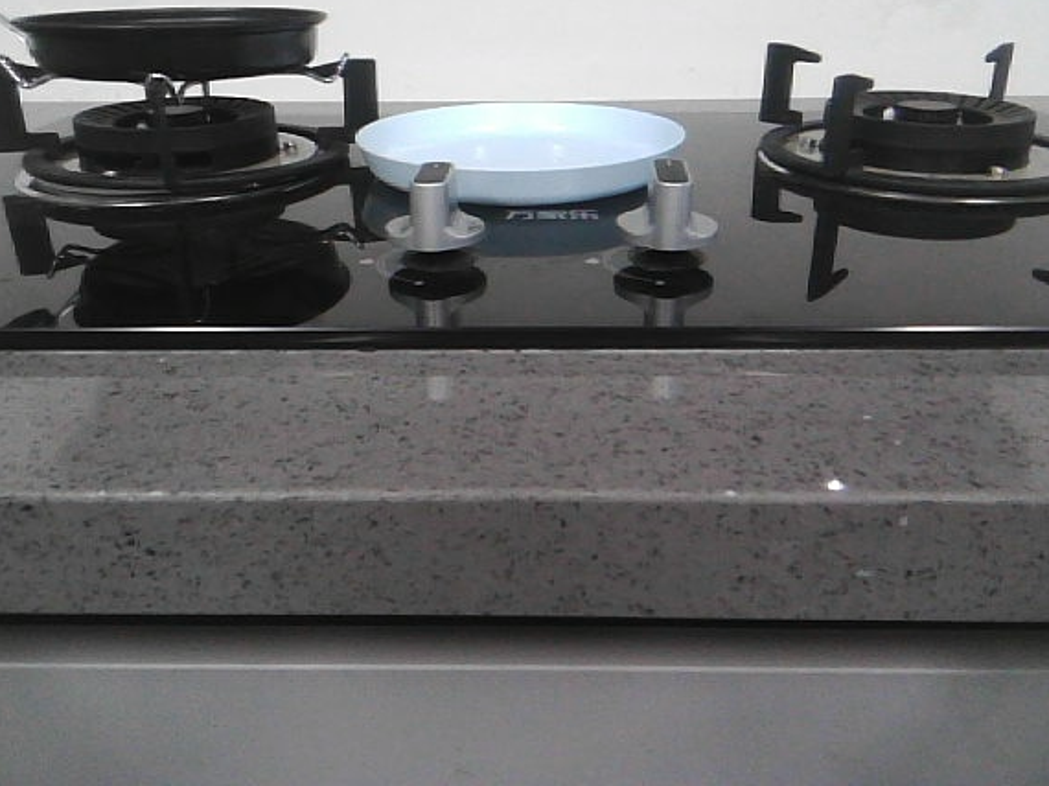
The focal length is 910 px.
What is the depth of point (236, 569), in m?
0.245
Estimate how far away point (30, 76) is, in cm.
50.5
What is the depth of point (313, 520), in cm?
23.8
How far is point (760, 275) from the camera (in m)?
0.837
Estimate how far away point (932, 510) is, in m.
0.233
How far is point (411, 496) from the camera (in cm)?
23.6
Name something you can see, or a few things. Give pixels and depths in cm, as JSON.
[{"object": "black frying pan", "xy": [131, 43], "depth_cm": 44.2}, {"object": "black glass gas cooktop", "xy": [678, 262], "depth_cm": 36.2}, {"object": "wire pan reducer ring", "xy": [37, 78], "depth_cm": 50.4}]
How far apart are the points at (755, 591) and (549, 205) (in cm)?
24.4
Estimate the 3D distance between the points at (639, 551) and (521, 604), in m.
0.036
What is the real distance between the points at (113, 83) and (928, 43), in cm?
70.5
